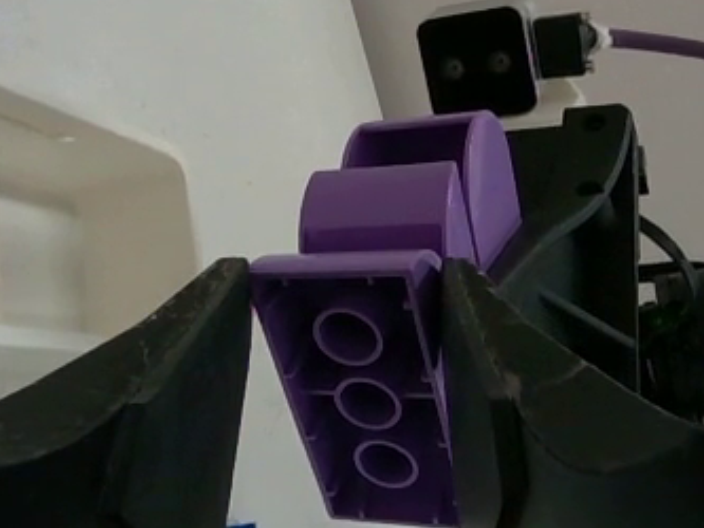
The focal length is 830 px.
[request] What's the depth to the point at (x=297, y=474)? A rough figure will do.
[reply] 50 cm
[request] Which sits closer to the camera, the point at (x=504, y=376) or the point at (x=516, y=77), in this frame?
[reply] The point at (x=504, y=376)
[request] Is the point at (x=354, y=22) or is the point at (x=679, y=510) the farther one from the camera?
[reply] The point at (x=354, y=22)
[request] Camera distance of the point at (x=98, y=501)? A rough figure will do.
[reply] 7 cm
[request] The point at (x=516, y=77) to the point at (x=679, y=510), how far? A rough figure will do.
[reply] 27 cm
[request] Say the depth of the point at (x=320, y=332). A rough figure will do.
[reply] 15 cm
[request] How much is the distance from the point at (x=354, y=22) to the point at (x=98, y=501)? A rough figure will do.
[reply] 80 cm
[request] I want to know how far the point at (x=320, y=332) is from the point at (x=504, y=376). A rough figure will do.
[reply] 6 cm
